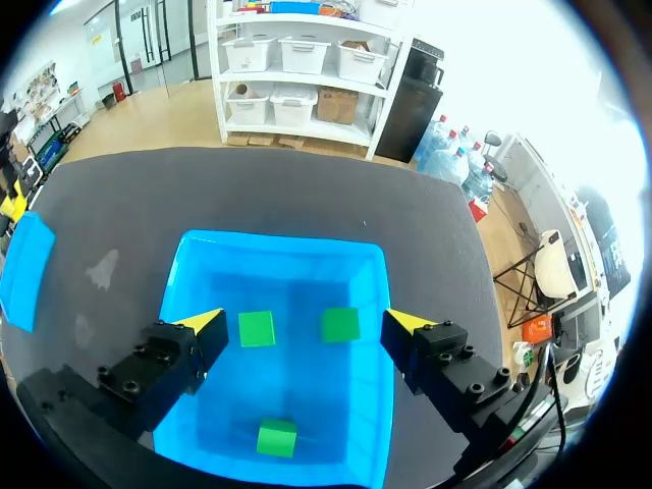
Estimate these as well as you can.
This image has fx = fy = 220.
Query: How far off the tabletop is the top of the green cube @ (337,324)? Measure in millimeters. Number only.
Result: 37
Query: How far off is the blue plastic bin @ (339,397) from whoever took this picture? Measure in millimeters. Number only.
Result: 163
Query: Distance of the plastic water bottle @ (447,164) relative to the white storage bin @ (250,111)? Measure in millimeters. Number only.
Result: 1287
